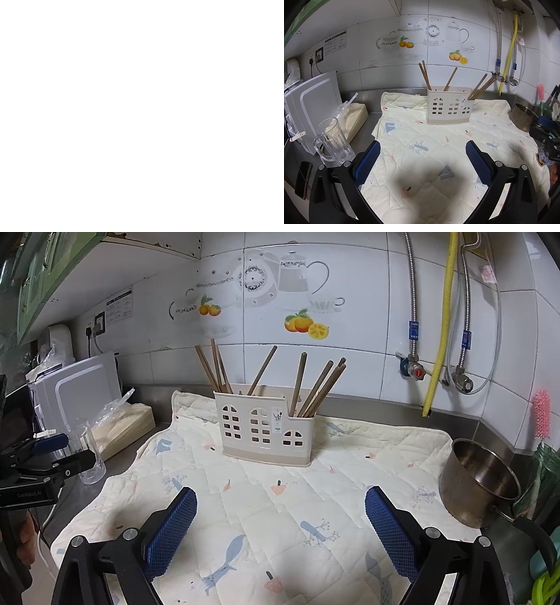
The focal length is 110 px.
Operator: the depth at the holder located at [448, 106]? Tell me briefly.
Robot: Looks like 0.388 metres.
Operator: Estimate, in the real 3D scene, the distance from the holder located at [448, 106] to point [366, 143]. Tell me briefly.
Robot: Approximately 0.332 metres.
Operator: quick q: point [471, 121] farther from cam than point [366, 143]? True or false?
Robot: true
Operator: What depth would a depth sensor at the camera report for point [402, 82]? Tell me briefly.
Robot: 0.479 metres.
